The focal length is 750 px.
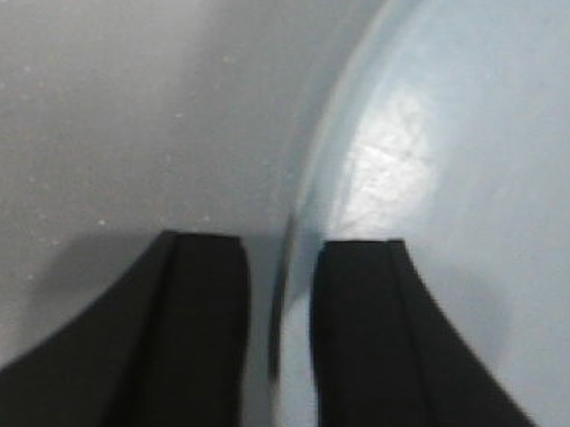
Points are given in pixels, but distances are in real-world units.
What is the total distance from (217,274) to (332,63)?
4.6 centimetres

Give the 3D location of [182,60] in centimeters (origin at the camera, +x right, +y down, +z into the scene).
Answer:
(-1.7, -2.5, 12.4)

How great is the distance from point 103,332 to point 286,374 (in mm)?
56

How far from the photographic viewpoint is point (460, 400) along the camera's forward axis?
0.272 ft

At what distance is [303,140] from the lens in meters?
0.132

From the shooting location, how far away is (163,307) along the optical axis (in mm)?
97

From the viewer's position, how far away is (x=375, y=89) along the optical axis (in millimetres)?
130

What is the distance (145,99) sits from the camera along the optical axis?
12.4 centimetres

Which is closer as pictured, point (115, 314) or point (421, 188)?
point (115, 314)

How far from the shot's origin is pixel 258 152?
133 mm

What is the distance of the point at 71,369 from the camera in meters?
0.081

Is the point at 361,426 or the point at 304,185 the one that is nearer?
the point at 361,426

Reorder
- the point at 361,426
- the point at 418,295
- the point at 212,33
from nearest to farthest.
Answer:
the point at 361,426, the point at 418,295, the point at 212,33

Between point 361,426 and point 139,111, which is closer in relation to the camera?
point 361,426

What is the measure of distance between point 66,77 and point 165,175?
0.076ft

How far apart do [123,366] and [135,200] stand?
0.170ft

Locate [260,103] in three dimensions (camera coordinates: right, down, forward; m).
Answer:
(-0.004, -0.019, 0.131)

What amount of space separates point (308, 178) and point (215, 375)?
0.053 metres

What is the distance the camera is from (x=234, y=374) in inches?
3.44

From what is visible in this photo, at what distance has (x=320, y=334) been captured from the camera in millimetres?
100

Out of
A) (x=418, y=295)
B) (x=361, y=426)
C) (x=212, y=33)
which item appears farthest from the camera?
(x=212, y=33)

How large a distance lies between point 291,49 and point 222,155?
0.073 feet

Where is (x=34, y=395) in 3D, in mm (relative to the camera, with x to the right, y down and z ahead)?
(-24, 17, 76)
